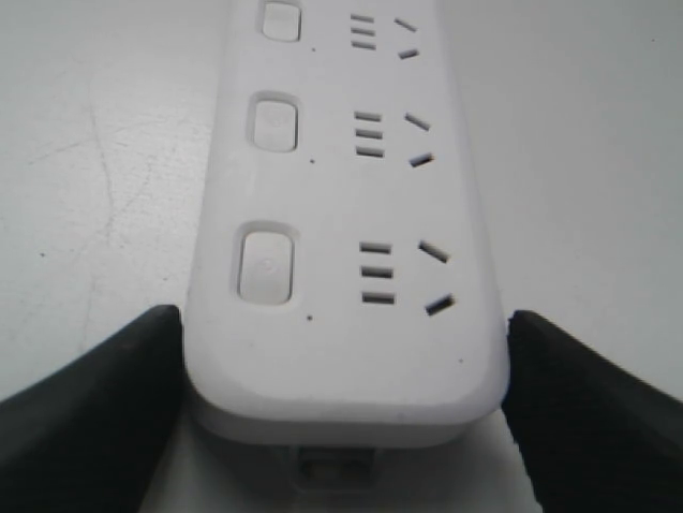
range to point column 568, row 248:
0.17 m
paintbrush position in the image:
not in view
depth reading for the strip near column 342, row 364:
0.09 m
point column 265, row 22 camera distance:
0.13 m
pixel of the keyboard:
not in this picture
